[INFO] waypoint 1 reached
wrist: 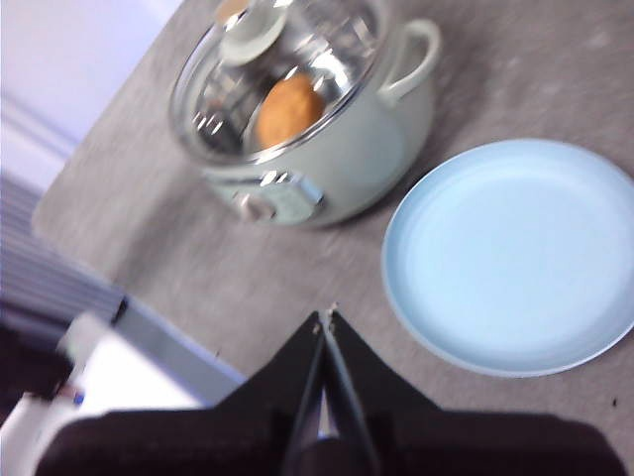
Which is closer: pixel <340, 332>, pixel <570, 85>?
pixel <340, 332>
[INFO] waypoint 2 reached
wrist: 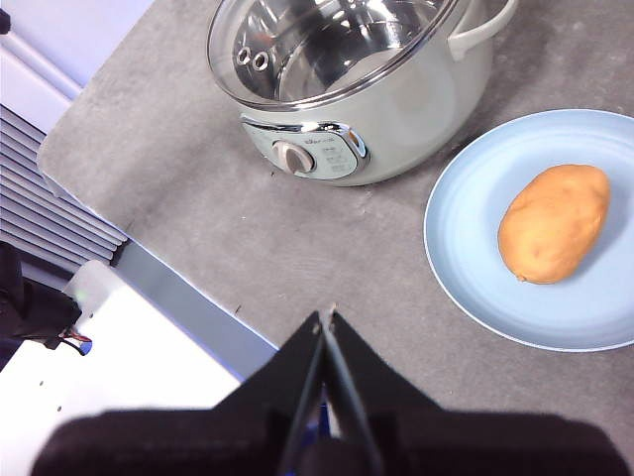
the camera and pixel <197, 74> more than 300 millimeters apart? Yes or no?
yes
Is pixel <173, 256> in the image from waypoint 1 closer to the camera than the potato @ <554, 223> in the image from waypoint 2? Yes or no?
no
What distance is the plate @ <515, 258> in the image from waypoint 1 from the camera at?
366 millimeters
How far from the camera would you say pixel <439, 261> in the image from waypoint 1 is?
393 millimeters
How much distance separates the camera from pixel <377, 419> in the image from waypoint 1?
70 millimeters
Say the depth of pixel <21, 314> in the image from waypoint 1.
1441 millimeters
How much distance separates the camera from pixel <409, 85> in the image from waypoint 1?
351 millimeters
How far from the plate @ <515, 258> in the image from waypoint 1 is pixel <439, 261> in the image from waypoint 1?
61 millimeters
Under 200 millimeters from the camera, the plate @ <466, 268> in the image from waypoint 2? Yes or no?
no
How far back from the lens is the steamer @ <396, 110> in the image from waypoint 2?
352 millimeters
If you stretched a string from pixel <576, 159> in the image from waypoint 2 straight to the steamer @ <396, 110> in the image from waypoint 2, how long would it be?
157 millimeters
